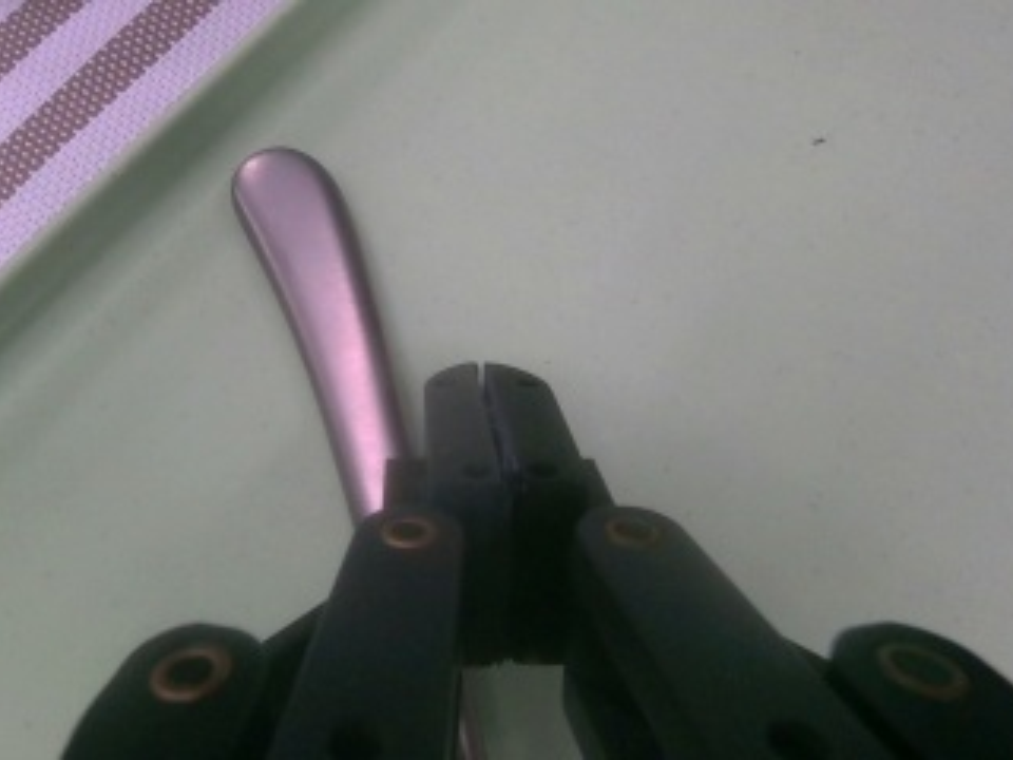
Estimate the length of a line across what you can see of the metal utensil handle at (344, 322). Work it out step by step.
Actual size ≈ 1.4 cm
Edges: (298, 340), (375, 311)
Apparent size = √((375 - 298)² + (340 - 311)²) = 82 px
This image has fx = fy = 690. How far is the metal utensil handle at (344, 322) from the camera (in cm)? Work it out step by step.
Distance = focal length · actual size / apparent size = 690 · 1.4 / 82 = 11.8 cm
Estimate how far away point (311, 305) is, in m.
0.119
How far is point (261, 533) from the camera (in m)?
0.112
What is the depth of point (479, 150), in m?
0.131
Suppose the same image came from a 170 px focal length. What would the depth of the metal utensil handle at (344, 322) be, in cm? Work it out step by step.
Distance = focal length · actual size / apparent size = 170 · 1.4 / 82 = 2.9 cm
